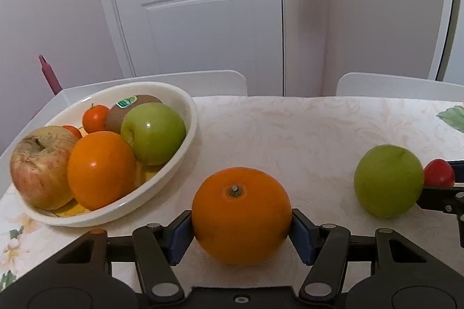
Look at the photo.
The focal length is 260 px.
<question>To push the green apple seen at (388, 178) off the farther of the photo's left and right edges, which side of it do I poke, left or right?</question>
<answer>right</answer>
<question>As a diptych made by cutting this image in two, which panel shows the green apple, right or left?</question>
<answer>right</answer>
